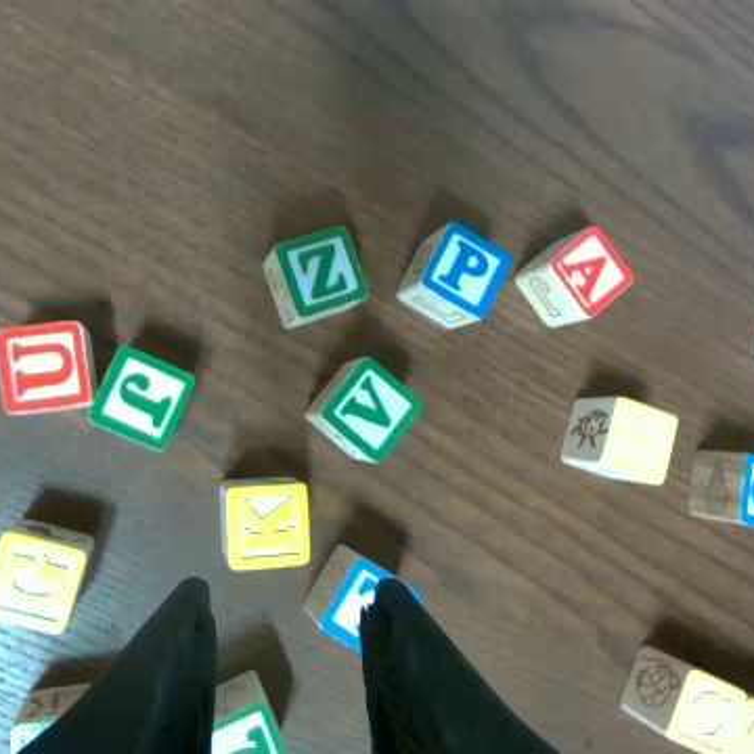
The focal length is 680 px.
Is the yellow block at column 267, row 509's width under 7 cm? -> Yep
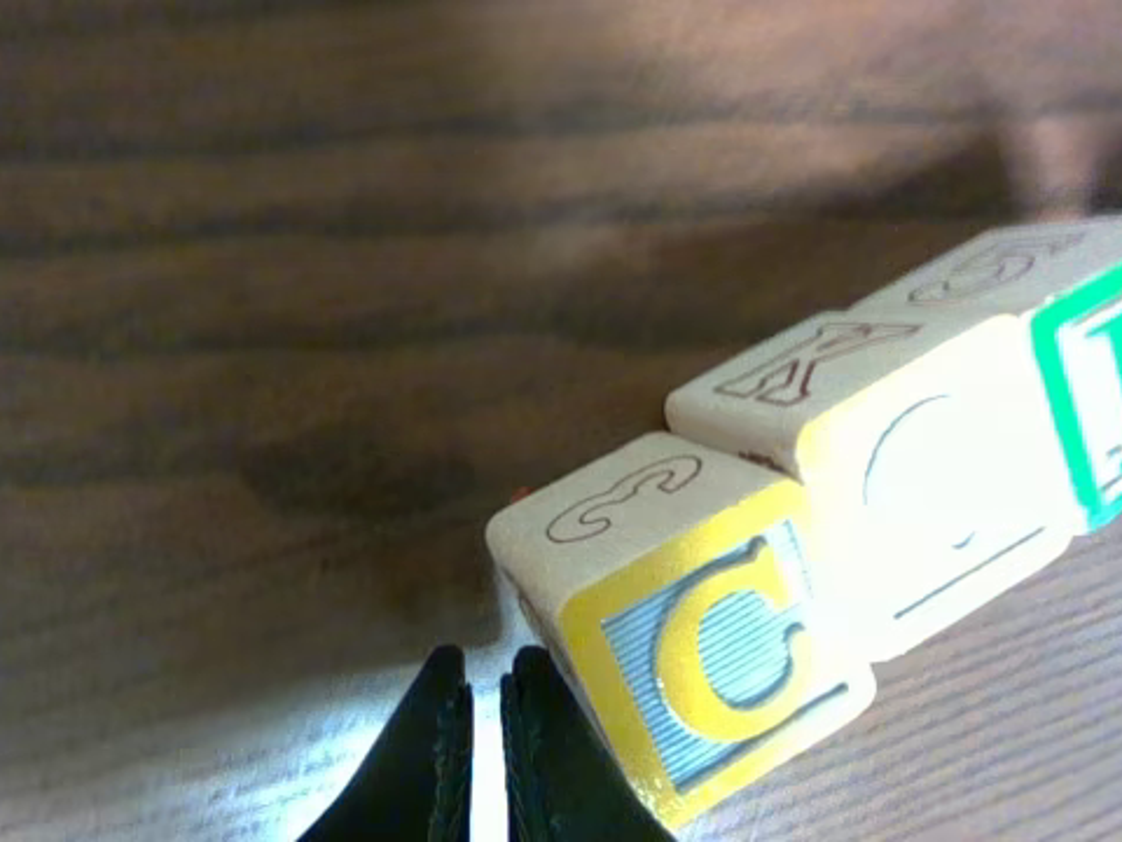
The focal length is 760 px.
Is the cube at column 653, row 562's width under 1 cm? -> Nope
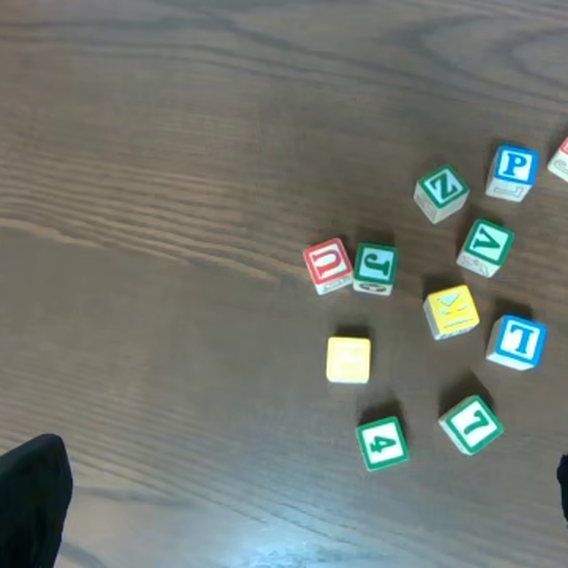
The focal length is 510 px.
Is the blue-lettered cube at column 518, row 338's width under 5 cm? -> Yep
